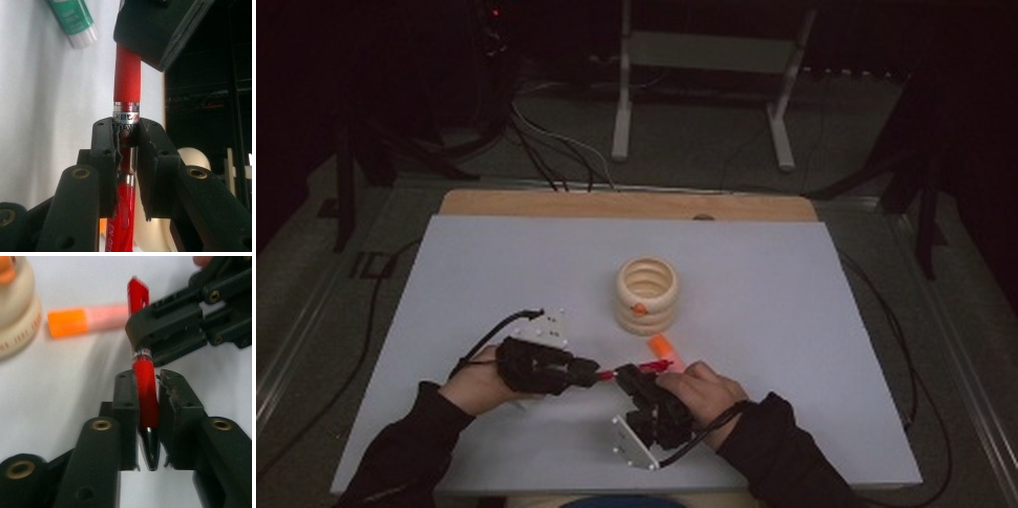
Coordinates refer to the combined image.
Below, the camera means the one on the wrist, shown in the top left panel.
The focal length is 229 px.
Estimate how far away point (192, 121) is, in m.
1.926
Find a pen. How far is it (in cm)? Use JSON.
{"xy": [127, 79], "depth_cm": 8.8}
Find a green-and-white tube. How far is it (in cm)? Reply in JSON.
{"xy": [76, 21], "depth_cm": 18.3}
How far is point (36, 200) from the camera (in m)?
0.158
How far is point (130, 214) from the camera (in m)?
0.094
